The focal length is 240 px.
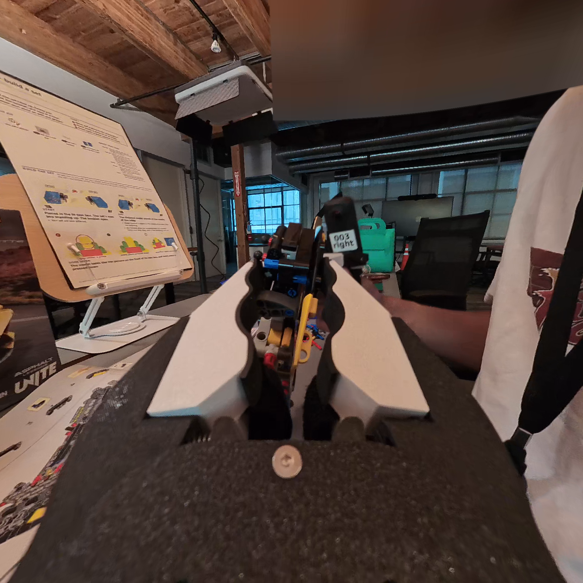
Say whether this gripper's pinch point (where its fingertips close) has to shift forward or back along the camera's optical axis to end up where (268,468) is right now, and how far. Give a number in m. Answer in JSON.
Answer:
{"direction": "back", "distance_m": 0.104}

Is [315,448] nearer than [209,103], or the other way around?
[315,448]

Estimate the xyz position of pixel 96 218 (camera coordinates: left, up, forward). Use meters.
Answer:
(0.404, 0.152, 0.507)

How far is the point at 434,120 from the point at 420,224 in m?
4.554

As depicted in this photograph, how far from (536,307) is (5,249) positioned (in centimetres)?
62.5

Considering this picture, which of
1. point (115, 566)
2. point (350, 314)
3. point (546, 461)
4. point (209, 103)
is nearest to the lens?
point (115, 566)

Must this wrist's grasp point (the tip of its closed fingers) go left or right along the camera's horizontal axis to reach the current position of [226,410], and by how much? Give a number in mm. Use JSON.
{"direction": "left", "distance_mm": 18}

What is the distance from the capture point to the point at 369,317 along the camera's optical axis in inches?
3.71

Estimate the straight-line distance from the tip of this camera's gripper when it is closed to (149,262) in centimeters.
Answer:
54.0

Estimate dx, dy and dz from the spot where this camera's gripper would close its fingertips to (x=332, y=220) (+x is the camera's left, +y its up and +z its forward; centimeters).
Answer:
(-6.1, 9.1, 21.4)

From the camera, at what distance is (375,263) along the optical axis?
1.482 m

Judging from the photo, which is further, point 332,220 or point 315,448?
point 332,220

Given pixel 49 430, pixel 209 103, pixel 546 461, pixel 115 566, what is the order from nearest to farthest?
pixel 115 566, pixel 546 461, pixel 49 430, pixel 209 103

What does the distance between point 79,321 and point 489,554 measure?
3041 mm

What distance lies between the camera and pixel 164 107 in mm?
4318

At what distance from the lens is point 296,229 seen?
0.144m

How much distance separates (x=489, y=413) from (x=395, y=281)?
3.296 feet

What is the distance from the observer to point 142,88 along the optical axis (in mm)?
4001

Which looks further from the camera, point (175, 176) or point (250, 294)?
point (175, 176)

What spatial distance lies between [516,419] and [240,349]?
28.3cm

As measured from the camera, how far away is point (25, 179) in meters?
0.426

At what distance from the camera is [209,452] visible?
0.051 metres

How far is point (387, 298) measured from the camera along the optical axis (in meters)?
0.377

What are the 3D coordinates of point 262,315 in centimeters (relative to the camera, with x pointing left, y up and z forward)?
(1.6, -1.3, 13.7)

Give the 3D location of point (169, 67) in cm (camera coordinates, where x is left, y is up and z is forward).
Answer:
(156.7, 288.9, 315.2)

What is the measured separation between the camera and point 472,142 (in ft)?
15.816

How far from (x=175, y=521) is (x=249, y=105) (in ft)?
3.431
